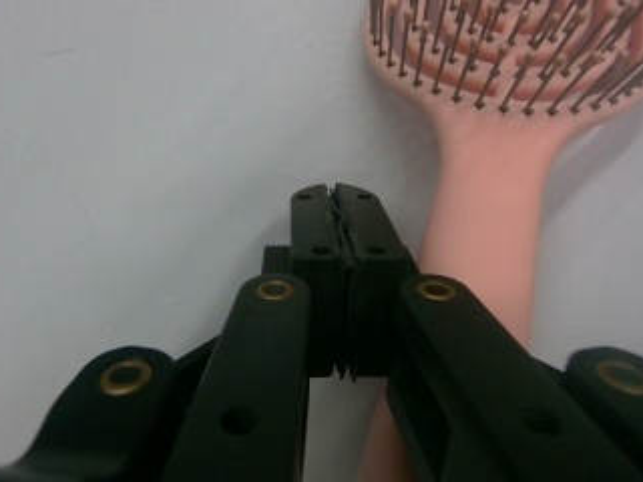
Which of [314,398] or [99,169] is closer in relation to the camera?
[314,398]

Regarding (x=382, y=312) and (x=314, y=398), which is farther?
(x=314, y=398)

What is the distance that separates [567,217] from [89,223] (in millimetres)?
126

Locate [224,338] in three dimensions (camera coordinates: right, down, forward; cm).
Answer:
(-1.5, 1.4, 6.4)

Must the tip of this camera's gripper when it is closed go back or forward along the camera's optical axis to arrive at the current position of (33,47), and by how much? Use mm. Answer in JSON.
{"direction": "forward", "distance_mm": 28}

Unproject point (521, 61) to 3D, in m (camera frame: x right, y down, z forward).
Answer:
(0.045, -0.041, 0.101)

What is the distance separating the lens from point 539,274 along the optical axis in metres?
0.104

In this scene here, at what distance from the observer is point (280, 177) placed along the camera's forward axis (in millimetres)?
118

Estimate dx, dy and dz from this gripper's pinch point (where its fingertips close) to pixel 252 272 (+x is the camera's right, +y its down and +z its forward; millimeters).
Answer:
(-23, 6, 1)

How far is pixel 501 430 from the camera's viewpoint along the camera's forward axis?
51 millimetres

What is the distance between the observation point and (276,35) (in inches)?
5.12

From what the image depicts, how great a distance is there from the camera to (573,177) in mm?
110

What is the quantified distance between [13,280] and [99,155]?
0.043 meters

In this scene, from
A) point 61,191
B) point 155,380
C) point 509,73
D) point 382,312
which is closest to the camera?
point 155,380

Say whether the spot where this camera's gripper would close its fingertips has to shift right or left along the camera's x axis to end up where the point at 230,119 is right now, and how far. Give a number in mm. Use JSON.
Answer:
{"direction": "left", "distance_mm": 31}

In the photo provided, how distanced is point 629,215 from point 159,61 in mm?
136

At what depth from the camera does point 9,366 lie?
113 mm

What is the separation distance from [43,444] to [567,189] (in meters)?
0.116

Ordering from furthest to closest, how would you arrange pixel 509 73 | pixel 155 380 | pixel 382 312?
1. pixel 509 73
2. pixel 382 312
3. pixel 155 380

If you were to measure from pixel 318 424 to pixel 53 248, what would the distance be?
0.289 feet

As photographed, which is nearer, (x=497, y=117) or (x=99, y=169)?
(x=497, y=117)

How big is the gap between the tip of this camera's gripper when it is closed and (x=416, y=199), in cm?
2.3

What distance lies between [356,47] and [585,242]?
0.260ft

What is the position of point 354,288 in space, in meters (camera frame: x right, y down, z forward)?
(0.006, 0.009, 0.080)

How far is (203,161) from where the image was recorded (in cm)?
12.2

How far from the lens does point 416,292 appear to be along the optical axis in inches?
3.00

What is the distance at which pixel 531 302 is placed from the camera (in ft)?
0.297
